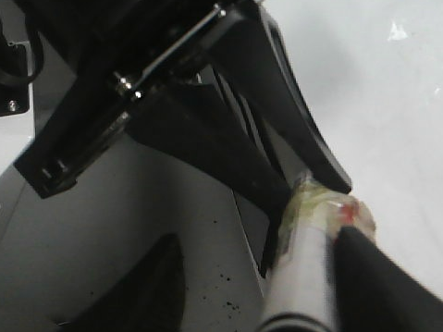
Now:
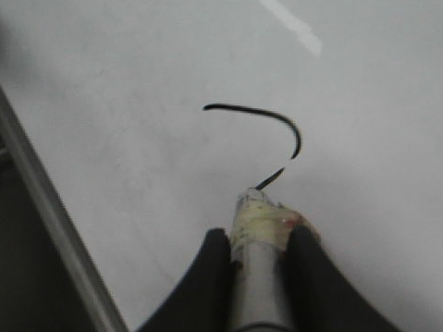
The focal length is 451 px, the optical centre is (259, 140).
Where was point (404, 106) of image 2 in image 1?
out of view
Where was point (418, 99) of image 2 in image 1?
out of view
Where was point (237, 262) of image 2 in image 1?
on the gripper
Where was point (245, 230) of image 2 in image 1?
moved
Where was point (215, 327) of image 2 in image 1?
on the gripper
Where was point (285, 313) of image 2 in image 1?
on the gripper
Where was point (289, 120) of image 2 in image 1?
out of view
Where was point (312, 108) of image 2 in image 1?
out of view
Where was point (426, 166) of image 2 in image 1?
out of view
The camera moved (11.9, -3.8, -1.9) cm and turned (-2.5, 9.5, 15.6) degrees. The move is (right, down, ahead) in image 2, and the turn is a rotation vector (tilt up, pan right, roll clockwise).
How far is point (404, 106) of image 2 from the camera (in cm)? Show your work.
In image 1: out of view, so can't triangulate
Depth by eye ≈ 17.4 cm
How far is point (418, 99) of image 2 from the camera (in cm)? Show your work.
In image 1: out of view, so can't triangulate
Depth by eye ≈ 17.1 cm
